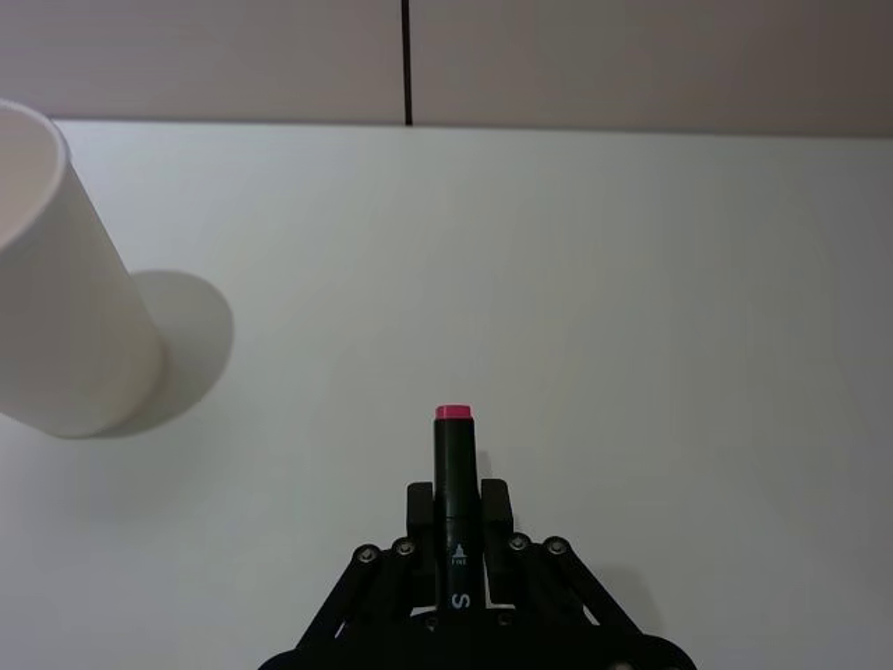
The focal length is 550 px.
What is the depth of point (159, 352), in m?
0.266
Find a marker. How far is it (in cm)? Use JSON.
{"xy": [456, 499], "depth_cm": 15.4}
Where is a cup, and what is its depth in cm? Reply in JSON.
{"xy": [81, 356], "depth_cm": 20.5}
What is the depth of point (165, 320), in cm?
28.6
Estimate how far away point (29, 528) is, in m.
0.236
